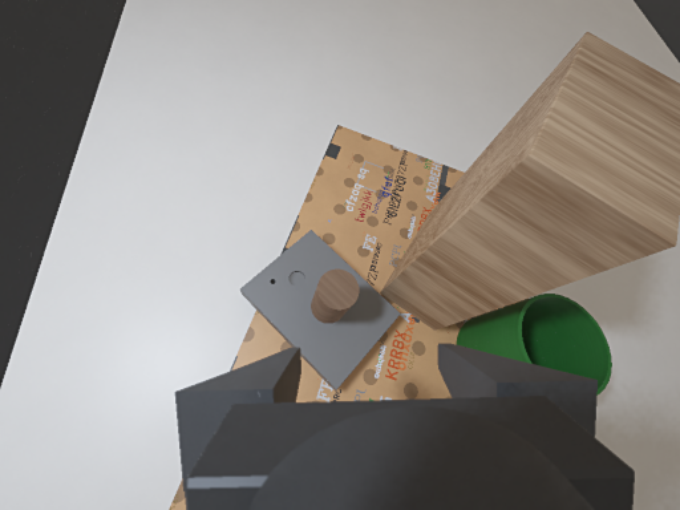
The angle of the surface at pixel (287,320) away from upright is 90°.
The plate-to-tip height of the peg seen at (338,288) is 2.3 inches.
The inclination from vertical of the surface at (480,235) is 0°.
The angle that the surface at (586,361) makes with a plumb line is 0°.
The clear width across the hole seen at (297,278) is 0.6 inches.
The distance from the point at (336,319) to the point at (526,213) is 6.7 inches.
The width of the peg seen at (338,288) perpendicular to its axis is 1.3 inches.
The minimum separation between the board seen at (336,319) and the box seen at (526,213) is 0.4 inches.
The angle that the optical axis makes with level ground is 65°.
